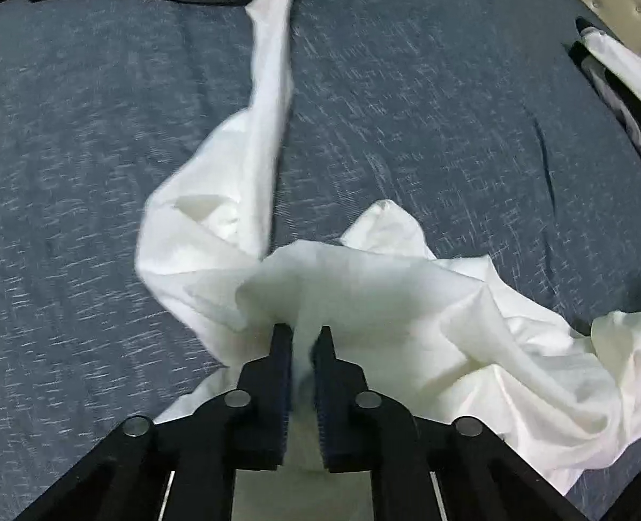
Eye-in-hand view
[request] Does the surface at (140, 205) or the surface at (529, 405) sit farther from the camera?
[reply] surface at (140, 205)
[request] Checking: how far is the surface at (217, 89) from my camera right now? (in m) Leave out the unit.
[reply] 0.184
[request] Find which of the surface at (159, 389) and the surface at (217, 140) lies farther from the camera.
[reply] surface at (217, 140)
[request] Depth to the surface at (71, 422), please. (in m) Leave out the unit.
[reply] 0.113
[request] Along the viewing direction, how far away is the surface at (442, 74)? (in m) Leave out the unit.
[reply] 0.230
[request] Measure the straight-line distance from the surface at (217, 89) to the surface at (217, 140). (in m) Leave out the unit.
[reply] 0.049
